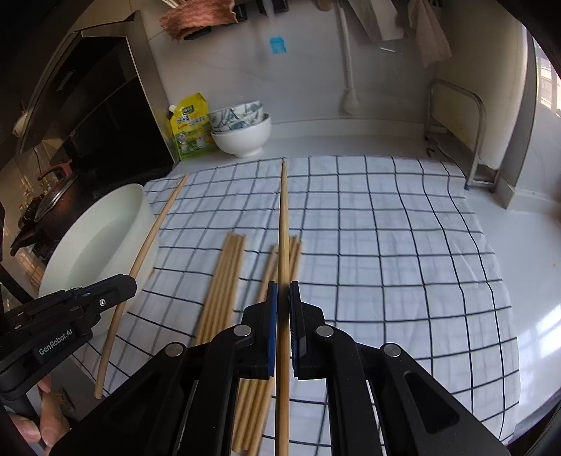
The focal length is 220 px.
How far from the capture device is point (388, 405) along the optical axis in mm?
47

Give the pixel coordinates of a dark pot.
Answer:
(46, 207)

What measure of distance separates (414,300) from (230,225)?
10.03 inches

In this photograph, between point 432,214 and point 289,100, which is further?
point 289,100

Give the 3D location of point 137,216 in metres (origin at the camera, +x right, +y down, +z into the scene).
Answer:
(-0.183, -0.029, 0.228)

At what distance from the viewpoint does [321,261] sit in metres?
0.235

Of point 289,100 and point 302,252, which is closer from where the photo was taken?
point 302,252

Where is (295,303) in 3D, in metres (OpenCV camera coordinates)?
(0.006, 0.030, 0.098)

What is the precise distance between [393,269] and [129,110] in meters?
0.680

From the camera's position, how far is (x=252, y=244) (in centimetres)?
27.0

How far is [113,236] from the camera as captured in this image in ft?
1.039

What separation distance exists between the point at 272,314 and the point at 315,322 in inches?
0.75

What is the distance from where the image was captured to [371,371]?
6.4 cm

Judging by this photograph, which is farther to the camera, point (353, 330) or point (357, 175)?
point (357, 175)

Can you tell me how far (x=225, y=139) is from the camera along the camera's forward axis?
1.310 feet

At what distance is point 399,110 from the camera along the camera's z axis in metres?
0.386

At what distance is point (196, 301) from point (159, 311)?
2.16 inches

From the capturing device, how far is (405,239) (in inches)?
9.07
